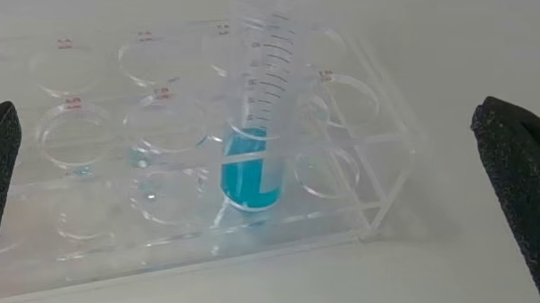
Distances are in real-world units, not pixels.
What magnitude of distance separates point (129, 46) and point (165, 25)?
0.03m

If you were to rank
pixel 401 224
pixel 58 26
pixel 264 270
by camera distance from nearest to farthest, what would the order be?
pixel 264 270
pixel 401 224
pixel 58 26

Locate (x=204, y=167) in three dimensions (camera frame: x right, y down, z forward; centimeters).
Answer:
(-3.5, 0.8, 30.6)

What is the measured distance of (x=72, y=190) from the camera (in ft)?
0.92

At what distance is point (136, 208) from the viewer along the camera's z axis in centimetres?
28.5

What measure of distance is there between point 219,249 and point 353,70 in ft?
0.53

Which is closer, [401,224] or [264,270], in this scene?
[264,270]

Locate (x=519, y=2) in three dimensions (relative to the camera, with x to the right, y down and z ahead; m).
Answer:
(0.195, -0.118, 0.475)

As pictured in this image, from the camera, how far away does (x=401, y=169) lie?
1.115ft

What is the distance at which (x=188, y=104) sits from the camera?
336 mm

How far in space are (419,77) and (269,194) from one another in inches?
6.61

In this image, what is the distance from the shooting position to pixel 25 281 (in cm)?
25.6

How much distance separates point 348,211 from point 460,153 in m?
0.09

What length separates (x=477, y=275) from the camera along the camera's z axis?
0.31 meters

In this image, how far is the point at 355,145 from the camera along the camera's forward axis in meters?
0.34

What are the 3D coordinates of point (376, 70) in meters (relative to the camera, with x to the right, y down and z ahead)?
(0.069, -0.054, 0.389)

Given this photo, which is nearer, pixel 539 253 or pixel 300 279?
pixel 539 253

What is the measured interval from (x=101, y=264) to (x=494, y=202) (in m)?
0.22

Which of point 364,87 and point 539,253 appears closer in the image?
point 539,253

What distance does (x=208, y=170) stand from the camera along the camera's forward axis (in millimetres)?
306

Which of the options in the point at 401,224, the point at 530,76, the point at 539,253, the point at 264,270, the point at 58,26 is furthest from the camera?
the point at 530,76

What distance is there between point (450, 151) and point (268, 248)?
13.5 cm

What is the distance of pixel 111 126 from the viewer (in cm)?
31.2
